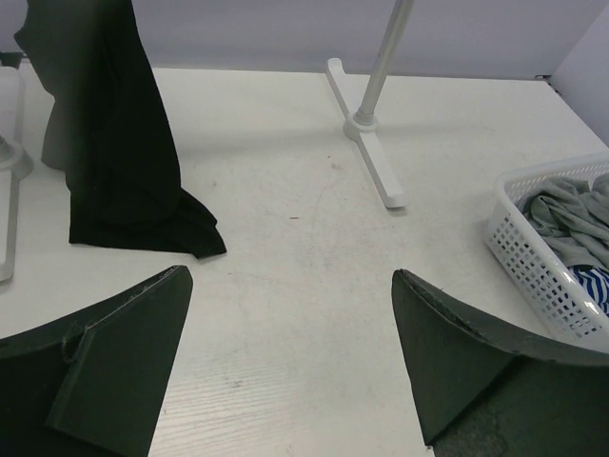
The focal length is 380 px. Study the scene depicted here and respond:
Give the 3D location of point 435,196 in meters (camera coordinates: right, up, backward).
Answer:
(0.213, 0.058, -0.599)

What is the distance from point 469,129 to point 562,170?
230 millimetres

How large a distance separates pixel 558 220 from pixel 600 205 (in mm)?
52

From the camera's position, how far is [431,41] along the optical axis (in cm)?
78.7

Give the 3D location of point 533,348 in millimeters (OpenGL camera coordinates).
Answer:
(45, -23, -72)

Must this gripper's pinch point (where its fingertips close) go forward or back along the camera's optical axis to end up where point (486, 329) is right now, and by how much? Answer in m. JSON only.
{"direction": "back", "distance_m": 0.064}

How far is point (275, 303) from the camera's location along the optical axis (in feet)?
1.47

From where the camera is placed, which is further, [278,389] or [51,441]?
[278,389]

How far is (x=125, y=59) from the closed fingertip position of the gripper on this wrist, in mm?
270

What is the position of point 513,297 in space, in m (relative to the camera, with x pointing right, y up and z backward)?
(0.290, -0.089, -0.511)

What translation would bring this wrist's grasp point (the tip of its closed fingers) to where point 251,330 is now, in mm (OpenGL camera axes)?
(-52, -94, -274)

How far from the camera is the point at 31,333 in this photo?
82mm

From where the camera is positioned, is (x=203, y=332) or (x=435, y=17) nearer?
(x=203, y=332)

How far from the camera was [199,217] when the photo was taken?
18.76 inches

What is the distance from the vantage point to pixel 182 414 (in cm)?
36.3

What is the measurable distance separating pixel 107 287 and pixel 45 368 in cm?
39.9

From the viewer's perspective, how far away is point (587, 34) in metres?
0.85

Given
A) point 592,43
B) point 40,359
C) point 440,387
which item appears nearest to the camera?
point 40,359

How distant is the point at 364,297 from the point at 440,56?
63.1 centimetres

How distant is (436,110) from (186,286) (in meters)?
0.72

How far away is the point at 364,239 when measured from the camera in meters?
0.53

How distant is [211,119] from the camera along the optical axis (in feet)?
2.01

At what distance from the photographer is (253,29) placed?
0.69 m

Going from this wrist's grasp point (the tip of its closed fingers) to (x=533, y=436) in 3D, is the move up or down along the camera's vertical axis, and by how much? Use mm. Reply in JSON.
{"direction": "down", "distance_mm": 17}

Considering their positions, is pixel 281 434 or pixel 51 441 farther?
pixel 281 434

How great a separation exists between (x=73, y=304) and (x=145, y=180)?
0.16 m

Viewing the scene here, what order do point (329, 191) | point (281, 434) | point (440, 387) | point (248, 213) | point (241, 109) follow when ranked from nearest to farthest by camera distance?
point (440, 387) < point (281, 434) < point (248, 213) < point (329, 191) < point (241, 109)
